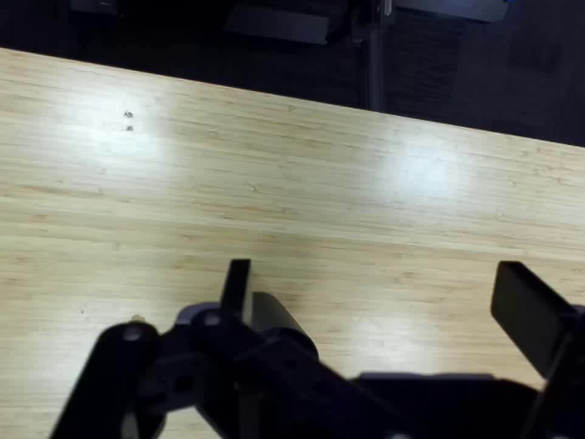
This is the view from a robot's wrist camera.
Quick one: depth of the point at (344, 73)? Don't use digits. Fifty-one inches
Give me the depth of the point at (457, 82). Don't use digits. Fifty-three inches
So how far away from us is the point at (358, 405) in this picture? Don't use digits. Three inches
